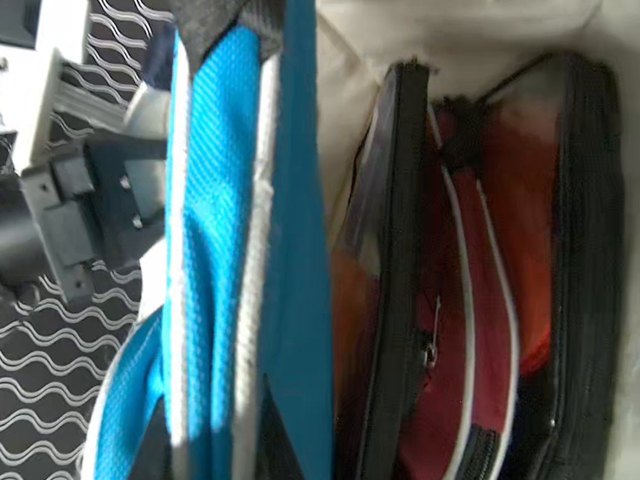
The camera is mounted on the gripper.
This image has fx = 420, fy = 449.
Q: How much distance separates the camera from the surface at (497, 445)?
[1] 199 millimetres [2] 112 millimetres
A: 1
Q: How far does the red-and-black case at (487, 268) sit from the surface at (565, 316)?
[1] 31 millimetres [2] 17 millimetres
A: 1
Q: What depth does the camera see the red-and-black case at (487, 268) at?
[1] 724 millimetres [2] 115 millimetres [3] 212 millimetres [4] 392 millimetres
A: 3
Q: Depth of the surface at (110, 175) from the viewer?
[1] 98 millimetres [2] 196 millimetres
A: 2
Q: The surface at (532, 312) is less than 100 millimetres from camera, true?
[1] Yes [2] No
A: 2
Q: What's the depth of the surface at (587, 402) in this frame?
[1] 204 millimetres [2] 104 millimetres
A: 1
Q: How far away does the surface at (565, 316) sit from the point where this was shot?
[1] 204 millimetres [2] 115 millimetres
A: 1
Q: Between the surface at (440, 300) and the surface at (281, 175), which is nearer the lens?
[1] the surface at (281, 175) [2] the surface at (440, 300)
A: 1
